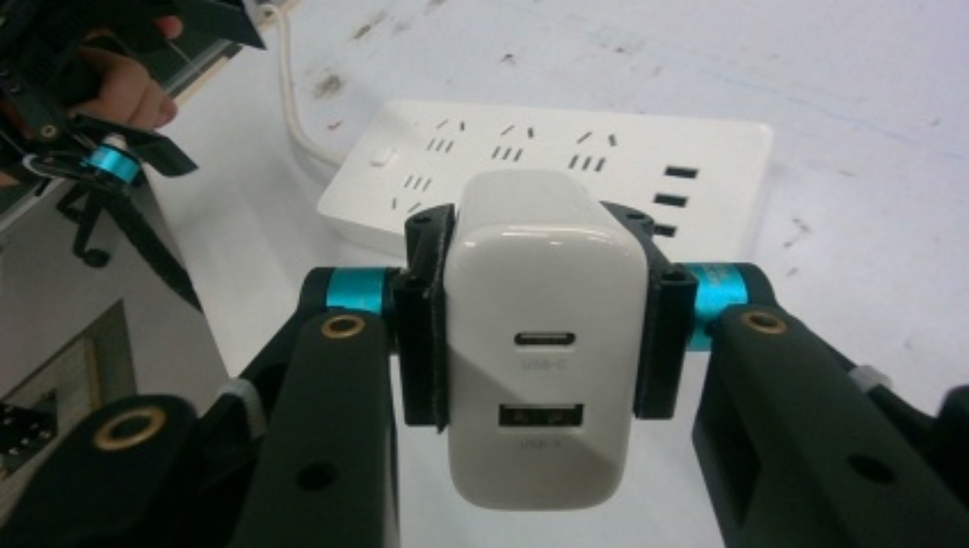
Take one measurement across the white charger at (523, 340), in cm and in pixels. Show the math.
True size ≈ 3.2 cm
Edges: (449, 340), (638, 340)
Size in pixels = 638 - 449 = 189 px
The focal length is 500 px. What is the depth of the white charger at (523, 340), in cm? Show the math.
Distance from the camera = focal length * true size / size in pixels = 500 * 3.2 / 189 = 8.5 cm
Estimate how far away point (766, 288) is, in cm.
8.9
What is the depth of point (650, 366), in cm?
8.9
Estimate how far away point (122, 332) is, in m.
1.478
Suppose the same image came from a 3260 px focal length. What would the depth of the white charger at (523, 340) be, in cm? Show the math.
Distance from the camera = focal length * true size / size in pixels = 3260 * 3.2 / 189 = 55.2 cm
